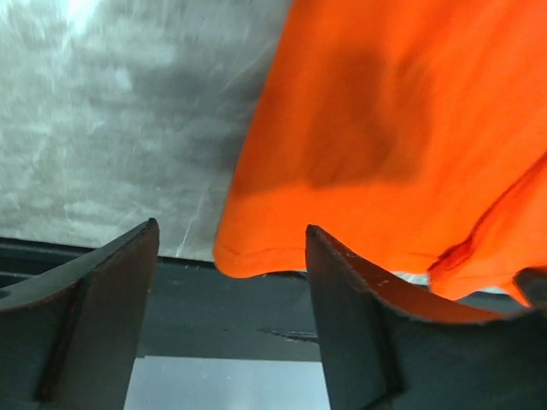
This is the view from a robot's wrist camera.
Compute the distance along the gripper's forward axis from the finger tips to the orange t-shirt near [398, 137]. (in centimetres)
3.4 cm
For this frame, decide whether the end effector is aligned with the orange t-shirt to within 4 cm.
nope
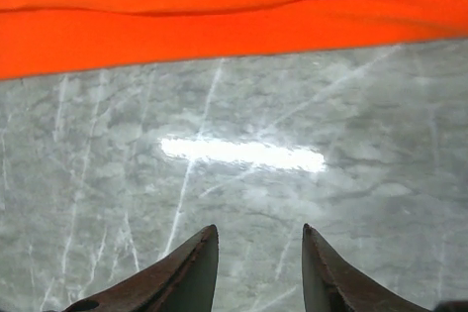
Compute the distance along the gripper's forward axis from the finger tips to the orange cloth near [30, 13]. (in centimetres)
15.5 cm
